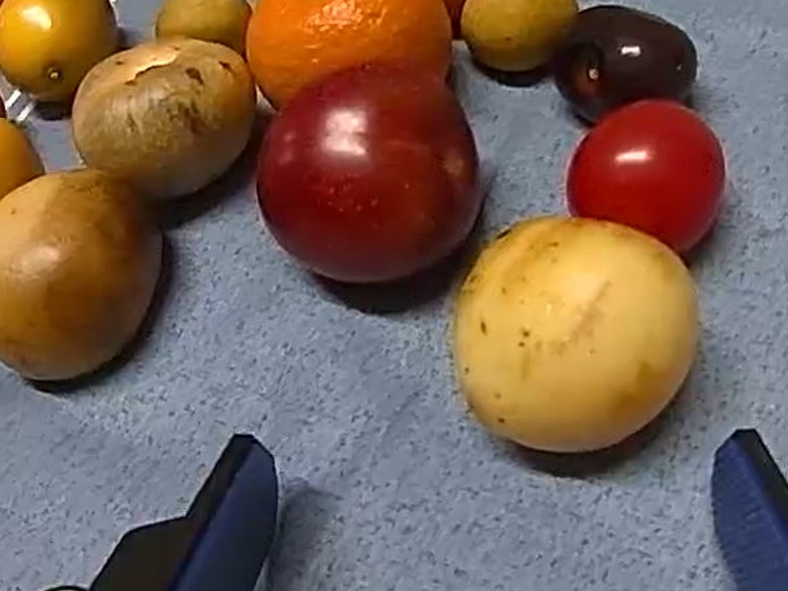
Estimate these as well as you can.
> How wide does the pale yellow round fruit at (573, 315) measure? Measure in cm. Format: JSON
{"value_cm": 3.6}
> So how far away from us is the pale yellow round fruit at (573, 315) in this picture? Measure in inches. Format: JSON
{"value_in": 4.4}
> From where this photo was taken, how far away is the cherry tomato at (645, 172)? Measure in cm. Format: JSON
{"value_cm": 14.0}
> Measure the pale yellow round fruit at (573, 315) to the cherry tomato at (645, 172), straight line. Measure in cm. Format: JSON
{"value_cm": 3.9}
